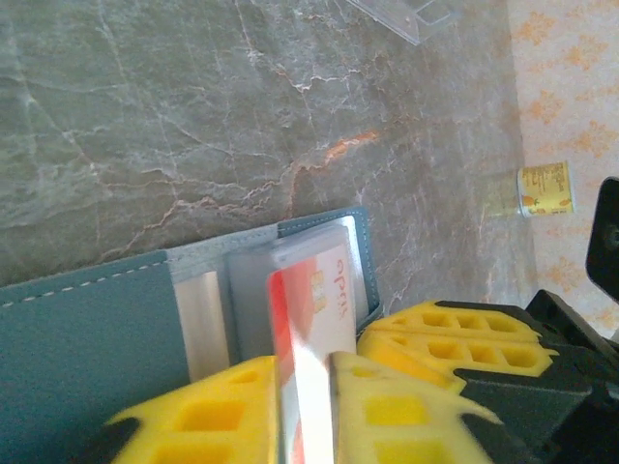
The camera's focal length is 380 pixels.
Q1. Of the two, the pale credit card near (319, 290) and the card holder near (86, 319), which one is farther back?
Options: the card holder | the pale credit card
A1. the pale credit card

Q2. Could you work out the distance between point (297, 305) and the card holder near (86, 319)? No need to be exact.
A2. 2 inches

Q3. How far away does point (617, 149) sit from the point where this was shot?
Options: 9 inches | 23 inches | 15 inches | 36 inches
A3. 23 inches

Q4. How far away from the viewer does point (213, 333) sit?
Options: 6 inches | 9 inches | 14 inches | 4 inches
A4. 4 inches

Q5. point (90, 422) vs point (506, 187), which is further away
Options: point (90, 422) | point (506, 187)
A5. point (506, 187)

